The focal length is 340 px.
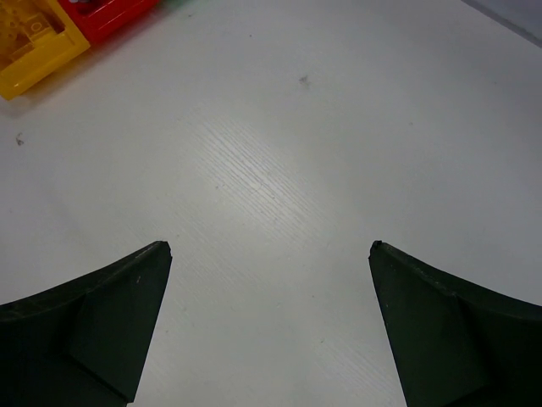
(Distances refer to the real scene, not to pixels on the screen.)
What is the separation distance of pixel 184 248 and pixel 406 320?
0.912 ft

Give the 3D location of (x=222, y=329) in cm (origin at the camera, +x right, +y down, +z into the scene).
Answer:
(-4.5, 12.4, 32.6)

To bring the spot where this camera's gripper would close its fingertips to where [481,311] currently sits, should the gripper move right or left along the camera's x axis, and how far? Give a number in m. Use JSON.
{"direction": "right", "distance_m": 0.046}

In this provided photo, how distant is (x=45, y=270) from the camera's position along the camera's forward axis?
34.7 cm

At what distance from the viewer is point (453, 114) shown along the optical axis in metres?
0.402

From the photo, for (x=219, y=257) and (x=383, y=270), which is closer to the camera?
(x=383, y=270)

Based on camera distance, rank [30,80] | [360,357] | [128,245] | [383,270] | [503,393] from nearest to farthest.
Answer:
[503,393] → [383,270] → [360,357] → [128,245] → [30,80]

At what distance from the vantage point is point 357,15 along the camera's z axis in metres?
0.456

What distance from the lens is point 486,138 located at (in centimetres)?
39.1

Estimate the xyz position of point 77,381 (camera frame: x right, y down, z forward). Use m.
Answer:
(-0.047, 0.044, 0.080)

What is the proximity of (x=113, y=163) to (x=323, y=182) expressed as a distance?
0.796 feet

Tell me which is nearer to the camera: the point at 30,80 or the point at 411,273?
the point at 411,273

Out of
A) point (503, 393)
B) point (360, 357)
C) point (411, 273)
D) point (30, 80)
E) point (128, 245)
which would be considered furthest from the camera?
point (30, 80)

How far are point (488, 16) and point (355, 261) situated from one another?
411mm

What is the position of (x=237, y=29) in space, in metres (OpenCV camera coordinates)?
(-0.041, -0.234, 0.450)

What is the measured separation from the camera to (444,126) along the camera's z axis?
0.397 meters

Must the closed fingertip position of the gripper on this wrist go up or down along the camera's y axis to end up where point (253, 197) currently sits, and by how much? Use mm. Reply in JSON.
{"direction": "up", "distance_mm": 25}

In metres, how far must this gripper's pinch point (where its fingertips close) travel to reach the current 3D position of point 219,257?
0.210

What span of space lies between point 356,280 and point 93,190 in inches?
12.00

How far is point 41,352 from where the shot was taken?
6.8cm

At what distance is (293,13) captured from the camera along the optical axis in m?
0.458

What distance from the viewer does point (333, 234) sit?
0.356 m

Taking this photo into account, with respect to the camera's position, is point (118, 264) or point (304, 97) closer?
point (118, 264)

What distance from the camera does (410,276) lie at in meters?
0.105

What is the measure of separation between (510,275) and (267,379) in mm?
268

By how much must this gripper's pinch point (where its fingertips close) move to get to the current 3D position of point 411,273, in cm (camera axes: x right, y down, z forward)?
(4.5, 0.2, -4.4)

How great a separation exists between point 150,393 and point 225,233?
16.6cm
